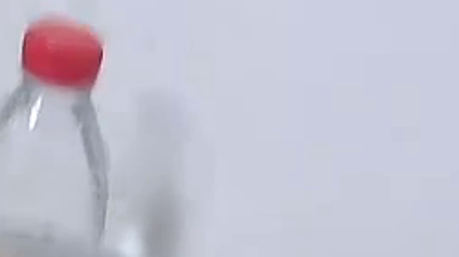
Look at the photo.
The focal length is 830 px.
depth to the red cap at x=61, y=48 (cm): 30.7
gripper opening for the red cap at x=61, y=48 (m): 0.029
